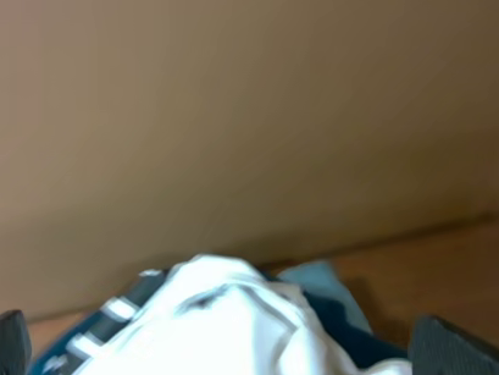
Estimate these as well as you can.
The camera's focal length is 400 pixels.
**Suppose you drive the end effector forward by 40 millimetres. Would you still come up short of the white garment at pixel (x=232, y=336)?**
Yes.

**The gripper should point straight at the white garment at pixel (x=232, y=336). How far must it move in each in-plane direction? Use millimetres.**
You point straight at the white garment at pixel (x=232, y=336) after moving 2 millimetres to the right and 74 millimetres down.

